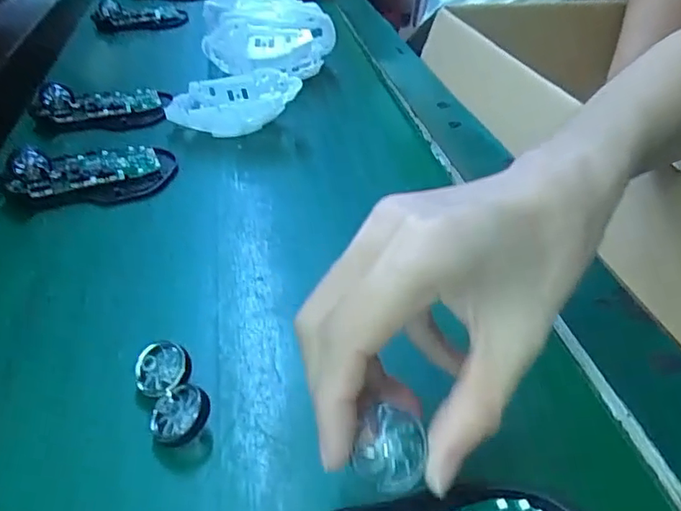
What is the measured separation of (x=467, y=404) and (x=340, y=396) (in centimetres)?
4.0

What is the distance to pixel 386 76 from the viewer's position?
0.575 m

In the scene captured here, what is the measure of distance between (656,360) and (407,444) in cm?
17.4

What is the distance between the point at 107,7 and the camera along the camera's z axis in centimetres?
64.9

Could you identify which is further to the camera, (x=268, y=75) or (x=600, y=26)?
(x=600, y=26)

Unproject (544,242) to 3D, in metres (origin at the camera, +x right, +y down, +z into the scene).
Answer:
(0.067, -0.004, 0.181)

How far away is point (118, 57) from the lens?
0.669m

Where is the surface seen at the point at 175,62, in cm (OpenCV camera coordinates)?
(-21.2, -24.7, 70.9)

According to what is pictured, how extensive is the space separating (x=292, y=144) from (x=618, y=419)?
0.299 m

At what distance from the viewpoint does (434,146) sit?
462 mm

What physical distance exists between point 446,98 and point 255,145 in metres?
0.209

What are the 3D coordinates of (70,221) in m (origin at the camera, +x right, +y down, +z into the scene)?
(-0.174, -0.022, 0.356)

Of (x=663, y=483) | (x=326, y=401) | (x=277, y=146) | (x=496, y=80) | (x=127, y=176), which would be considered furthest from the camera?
(x=496, y=80)

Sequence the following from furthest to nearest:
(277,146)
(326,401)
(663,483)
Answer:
(277,146)
(663,483)
(326,401)

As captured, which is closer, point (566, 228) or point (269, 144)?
point (566, 228)

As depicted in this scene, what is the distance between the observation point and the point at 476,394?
0.174m

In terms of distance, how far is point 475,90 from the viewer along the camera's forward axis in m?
0.706

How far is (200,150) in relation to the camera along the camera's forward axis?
1.430 ft

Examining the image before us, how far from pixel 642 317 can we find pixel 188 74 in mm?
614

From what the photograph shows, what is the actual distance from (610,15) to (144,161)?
2.043 feet

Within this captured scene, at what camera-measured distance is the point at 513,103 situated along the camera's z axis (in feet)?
2.352

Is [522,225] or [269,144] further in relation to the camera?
[269,144]

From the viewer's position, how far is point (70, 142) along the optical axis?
434 millimetres
